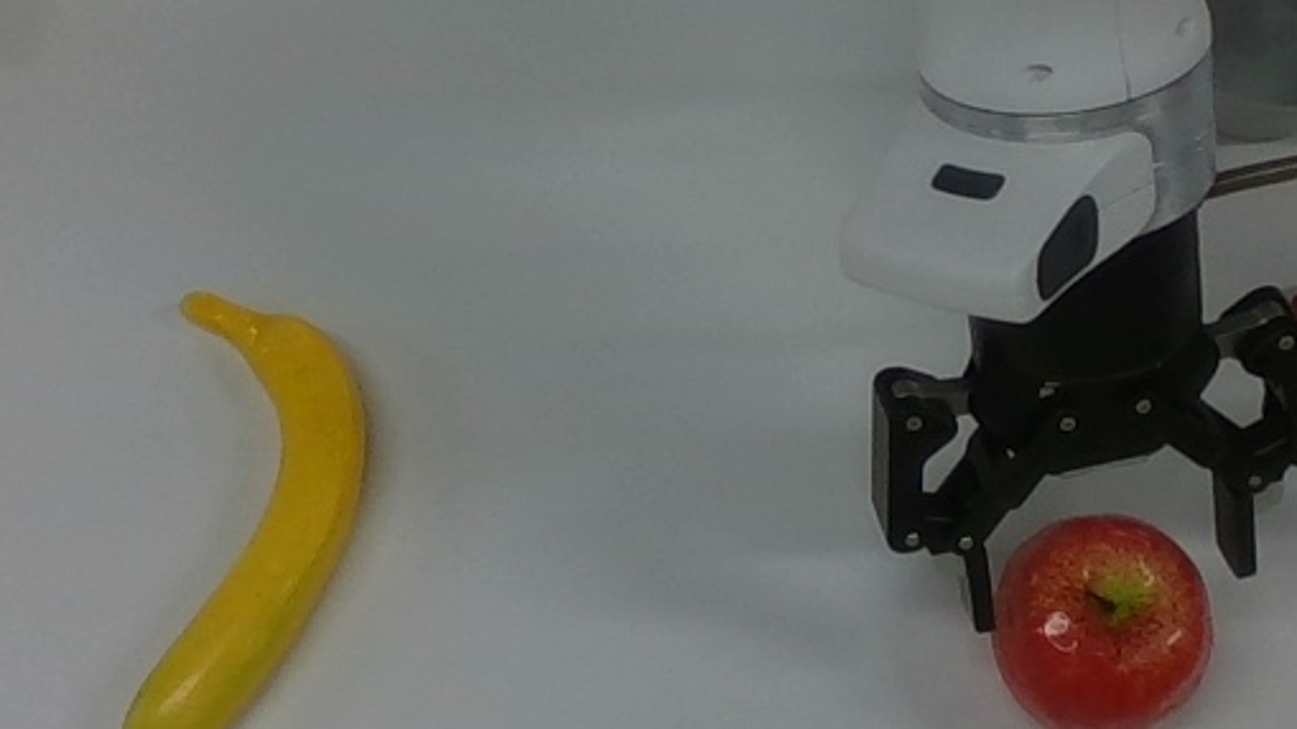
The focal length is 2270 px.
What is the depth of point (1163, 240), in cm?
69.5
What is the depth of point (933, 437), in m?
0.749
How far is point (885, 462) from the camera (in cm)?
76.8
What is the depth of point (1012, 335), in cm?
71.5
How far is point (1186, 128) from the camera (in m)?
0.668
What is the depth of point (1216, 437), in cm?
75.4
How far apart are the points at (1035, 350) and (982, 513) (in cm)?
7.7
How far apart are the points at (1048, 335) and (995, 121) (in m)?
0.080
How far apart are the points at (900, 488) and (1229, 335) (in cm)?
11.9
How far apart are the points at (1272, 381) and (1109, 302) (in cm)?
9.1
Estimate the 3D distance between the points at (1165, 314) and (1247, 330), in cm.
5.7
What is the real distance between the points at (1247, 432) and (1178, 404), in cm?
4.8
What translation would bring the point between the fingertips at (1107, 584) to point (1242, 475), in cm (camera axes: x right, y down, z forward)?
3.9, -4.1, -3.5
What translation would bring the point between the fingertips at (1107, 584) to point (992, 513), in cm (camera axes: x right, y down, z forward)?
-4.7, -2.9, -3.9
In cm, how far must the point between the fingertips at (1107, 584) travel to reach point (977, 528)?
6.7
